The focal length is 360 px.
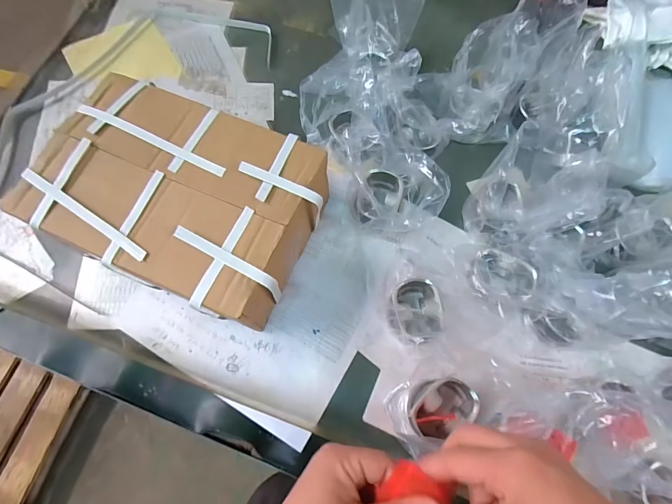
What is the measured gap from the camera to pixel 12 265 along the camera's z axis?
1.617ft

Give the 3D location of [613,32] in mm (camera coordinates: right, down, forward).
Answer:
(449, -355, 587)

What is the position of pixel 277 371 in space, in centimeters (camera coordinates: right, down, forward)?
(-7.3, 15.0, 45.4)

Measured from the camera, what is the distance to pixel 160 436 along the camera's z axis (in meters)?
1.115

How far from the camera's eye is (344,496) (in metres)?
0.238

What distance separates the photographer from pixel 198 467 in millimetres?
1096

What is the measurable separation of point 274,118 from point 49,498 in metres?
1.329

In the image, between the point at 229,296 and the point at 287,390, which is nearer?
the point at 229,296

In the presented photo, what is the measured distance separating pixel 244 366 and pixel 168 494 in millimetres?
964

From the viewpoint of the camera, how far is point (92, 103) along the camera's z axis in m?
0.441

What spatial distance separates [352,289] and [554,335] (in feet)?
0.797

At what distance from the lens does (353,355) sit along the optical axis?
459 mm

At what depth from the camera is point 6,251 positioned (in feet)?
1.634

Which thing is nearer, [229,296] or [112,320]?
[229,296]

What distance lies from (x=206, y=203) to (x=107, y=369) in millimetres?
248

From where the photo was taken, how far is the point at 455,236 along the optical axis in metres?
0.508

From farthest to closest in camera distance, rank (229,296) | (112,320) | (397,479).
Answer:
(112,320) > (229,296) > (397,479)

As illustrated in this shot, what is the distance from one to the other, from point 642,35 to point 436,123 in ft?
1.268

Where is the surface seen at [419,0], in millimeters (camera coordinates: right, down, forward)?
(126, -379, 547)

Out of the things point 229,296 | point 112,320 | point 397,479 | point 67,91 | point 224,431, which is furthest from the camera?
point 67,91

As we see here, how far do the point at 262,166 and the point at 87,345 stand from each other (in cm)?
31.4

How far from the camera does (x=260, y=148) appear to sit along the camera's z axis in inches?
17.46
